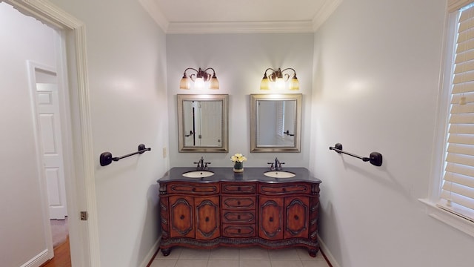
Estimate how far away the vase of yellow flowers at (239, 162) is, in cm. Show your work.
Opposite edges: (238, 153), (238, 172)
Physical size ≈ 23.7 cm
Size in the image = 172 − 153 = 19 px
Focal length ≈ 190 px
Depth = focal length × physical size ÷ size in the image = 190 × 23.7 ÷ 19 = 237.0 cm
